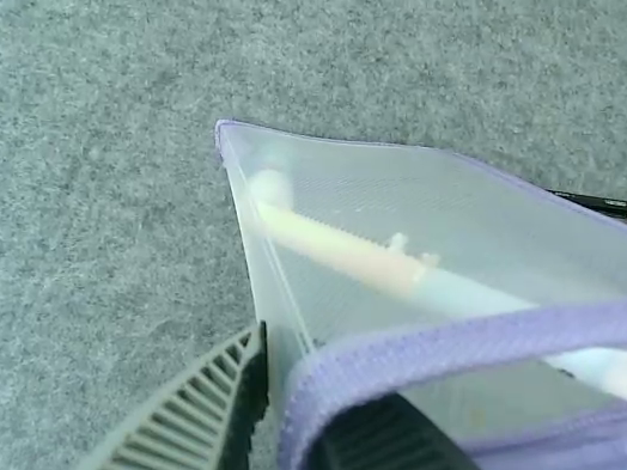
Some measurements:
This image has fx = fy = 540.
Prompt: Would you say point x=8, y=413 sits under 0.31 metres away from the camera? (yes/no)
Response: yes

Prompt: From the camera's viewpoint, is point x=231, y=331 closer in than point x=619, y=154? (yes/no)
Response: yes

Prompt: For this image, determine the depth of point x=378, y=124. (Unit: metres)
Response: 0.304

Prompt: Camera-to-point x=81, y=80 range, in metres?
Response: 0.263

